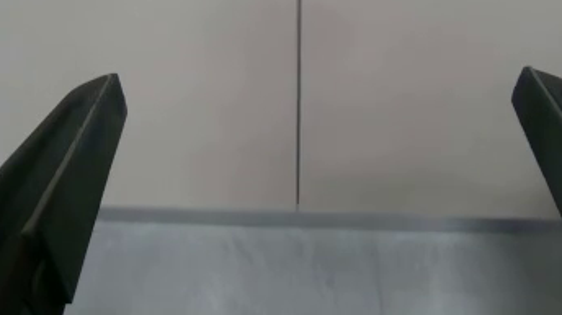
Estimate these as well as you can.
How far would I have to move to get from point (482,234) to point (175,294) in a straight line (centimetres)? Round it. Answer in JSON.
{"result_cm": 50}
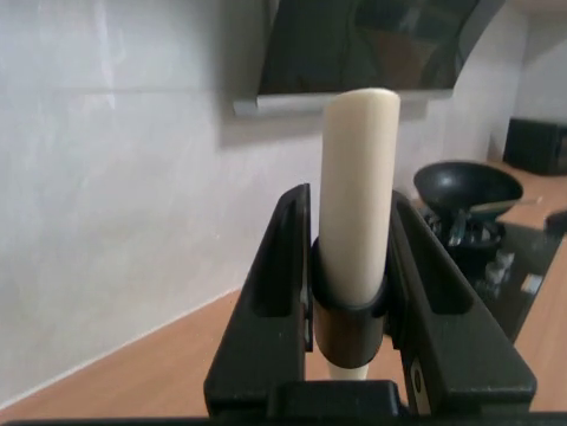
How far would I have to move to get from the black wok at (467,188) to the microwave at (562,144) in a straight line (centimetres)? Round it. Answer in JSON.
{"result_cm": 72}
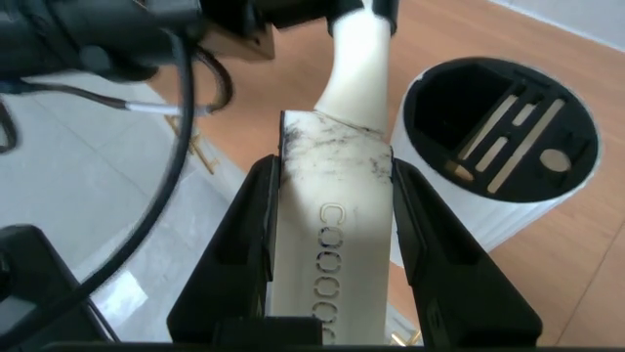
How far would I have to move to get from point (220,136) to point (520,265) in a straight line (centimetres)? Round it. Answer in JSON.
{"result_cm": 47}
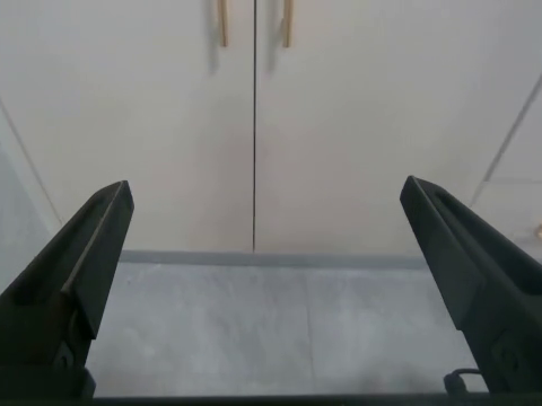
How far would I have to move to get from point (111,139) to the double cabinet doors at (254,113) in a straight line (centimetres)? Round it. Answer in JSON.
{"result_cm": 24}
